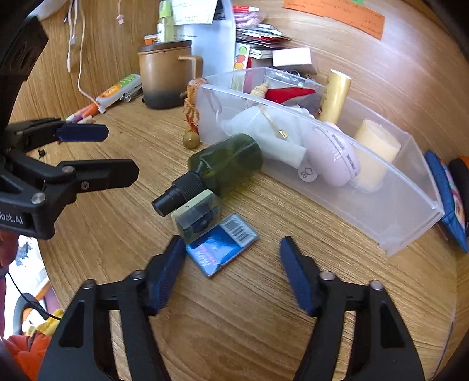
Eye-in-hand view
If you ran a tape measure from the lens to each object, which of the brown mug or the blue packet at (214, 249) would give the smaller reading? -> the blue packet
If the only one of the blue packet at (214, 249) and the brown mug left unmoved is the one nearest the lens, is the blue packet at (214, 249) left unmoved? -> yes
